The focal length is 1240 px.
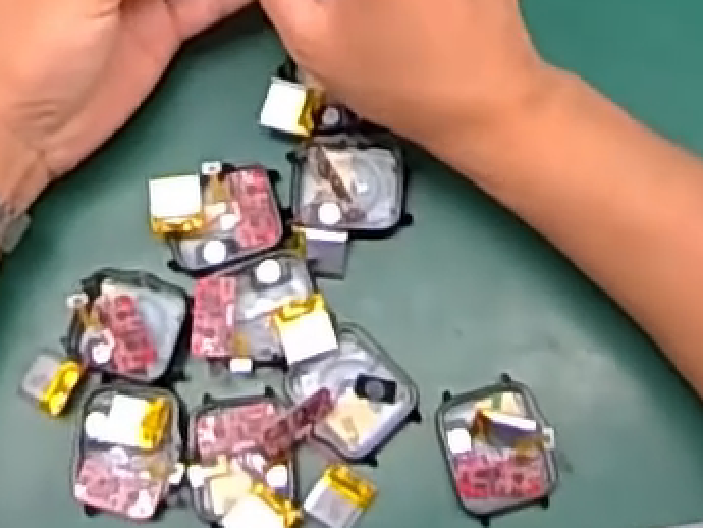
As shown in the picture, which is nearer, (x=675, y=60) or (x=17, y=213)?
(x=17, y=213)

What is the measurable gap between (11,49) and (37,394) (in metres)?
0.127

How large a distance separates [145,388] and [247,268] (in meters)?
0.057

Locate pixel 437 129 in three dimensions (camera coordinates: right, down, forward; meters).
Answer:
(0.029, -0.046, 0.421)

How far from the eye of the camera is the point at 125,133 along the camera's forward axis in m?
0.479

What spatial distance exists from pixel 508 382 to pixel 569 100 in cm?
10.8

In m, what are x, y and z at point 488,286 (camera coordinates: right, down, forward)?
(0.053, 0.009, 0.476)

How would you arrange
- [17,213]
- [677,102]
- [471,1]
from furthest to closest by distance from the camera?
[677,102] → [17,213] → [471,1]

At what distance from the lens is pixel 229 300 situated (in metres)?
0.462

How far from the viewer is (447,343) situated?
469 millimetres

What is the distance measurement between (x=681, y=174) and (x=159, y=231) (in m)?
0.193

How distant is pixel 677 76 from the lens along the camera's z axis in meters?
0.499

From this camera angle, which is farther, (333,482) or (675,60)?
(675,60)

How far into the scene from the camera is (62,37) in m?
0.422

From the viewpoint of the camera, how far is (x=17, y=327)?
18.37 inches

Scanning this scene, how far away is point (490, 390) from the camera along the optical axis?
0.459 metres

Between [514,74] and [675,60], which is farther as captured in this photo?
[675,60]

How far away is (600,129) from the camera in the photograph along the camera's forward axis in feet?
1.384

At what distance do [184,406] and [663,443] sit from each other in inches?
6.95

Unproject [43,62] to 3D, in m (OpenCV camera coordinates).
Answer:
(-0.105, -0.069, 0.423)

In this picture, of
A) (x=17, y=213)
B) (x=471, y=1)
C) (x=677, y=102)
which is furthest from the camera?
(x=677, y=102)

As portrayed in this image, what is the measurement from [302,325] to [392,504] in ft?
0.237

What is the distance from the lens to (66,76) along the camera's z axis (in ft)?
1.403
